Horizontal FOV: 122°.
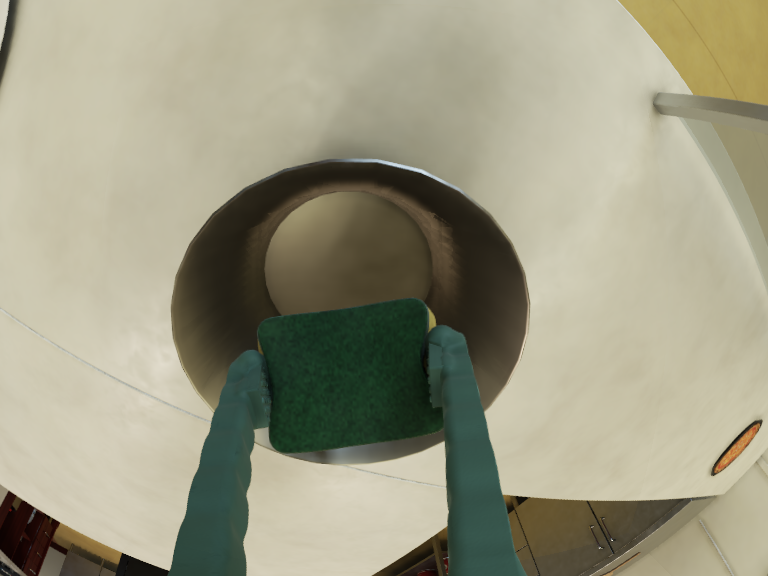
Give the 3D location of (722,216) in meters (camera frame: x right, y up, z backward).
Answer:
(0.507, 0.107, -0.366)

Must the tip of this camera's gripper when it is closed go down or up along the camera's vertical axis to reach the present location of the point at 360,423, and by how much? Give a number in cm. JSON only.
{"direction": "down", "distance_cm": 2.7}

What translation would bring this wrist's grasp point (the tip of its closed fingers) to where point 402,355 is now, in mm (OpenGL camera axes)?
(26, 5, 5)

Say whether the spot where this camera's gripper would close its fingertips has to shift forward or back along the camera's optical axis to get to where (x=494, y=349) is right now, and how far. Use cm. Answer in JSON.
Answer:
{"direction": "forward", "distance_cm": 10.8}

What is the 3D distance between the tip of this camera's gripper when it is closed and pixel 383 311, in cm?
3.0

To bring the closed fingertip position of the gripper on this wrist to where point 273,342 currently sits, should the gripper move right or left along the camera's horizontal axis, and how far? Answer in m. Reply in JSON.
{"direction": "left", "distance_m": 0.034}

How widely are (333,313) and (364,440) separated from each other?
62 millimetres

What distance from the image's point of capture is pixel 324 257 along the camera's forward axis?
33.6 cm

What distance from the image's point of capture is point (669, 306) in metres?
0.425

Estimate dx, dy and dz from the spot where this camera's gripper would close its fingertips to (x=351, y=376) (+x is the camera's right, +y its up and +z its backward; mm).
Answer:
(2, -5, 4)

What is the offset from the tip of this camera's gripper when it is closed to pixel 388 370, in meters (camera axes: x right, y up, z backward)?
(0.019, -0.002, 0.004)

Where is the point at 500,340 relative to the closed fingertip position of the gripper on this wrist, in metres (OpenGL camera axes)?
(0.108, -0.005, -0.102)

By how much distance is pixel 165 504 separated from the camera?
0.524 m

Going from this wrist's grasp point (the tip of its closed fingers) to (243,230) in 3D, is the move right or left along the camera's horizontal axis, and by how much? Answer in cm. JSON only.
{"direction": "left", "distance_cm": 8.4}

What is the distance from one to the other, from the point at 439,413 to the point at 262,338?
8.8 centimetres

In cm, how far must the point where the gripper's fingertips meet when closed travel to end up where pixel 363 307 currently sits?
2.8

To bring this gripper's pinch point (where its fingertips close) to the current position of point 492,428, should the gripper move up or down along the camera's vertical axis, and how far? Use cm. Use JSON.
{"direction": "down", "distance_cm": 16.8}

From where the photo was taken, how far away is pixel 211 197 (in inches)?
11.88

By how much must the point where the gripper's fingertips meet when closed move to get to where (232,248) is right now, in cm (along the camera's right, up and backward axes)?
(-9.4, 6.5, -8.1)

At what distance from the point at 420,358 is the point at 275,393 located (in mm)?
67
